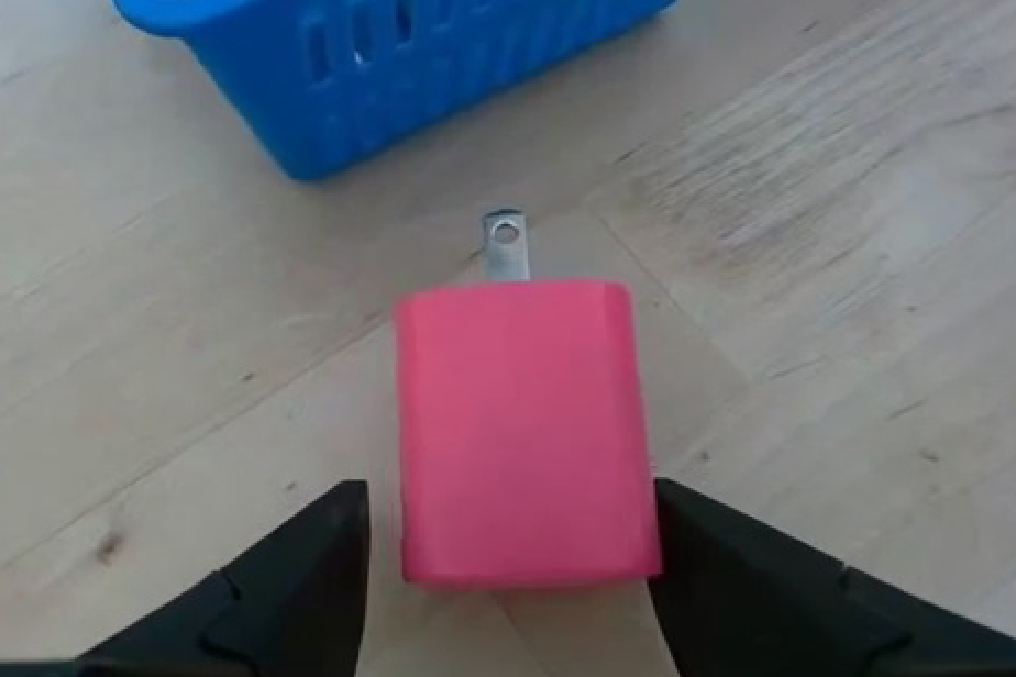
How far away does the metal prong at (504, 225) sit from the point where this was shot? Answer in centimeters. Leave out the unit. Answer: 13.2
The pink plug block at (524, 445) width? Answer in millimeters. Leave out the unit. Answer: 30
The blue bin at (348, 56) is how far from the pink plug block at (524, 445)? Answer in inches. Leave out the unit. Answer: 2.6
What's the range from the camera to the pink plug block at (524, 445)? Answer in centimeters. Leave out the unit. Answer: 8.7
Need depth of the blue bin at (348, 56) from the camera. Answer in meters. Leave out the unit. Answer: 0.108
